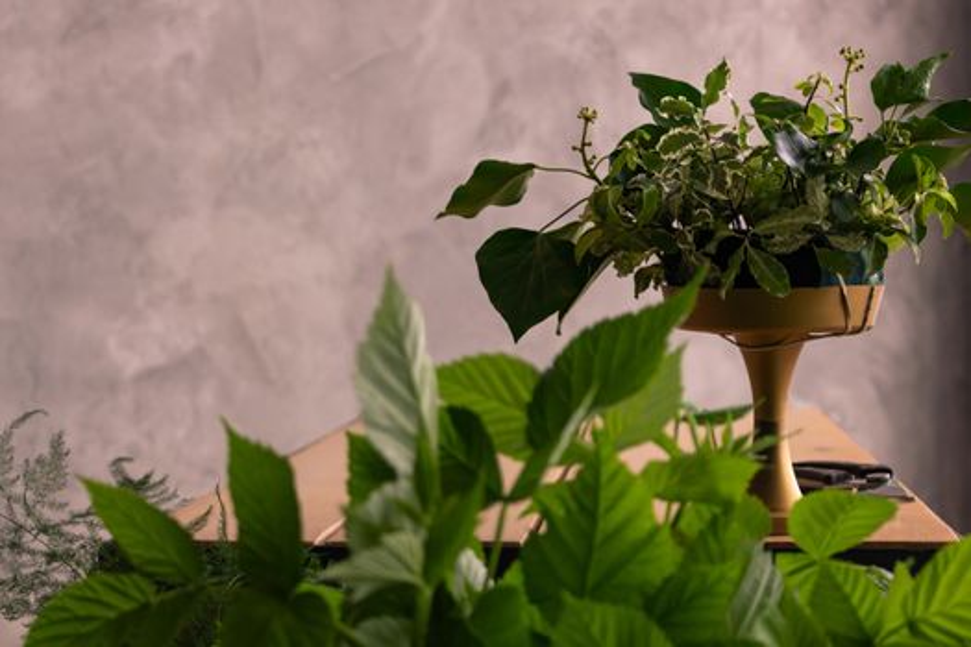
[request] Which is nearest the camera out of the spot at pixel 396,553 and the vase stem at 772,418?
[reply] the spot at pixel 396,553
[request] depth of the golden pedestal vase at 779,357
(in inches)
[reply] about 70.7 in
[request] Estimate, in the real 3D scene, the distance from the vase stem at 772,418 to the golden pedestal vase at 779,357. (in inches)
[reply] about 2.1 in
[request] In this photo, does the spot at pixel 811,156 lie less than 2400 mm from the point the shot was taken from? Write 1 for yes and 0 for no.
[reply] 1
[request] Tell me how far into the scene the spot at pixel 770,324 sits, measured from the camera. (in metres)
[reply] about 1.740 m
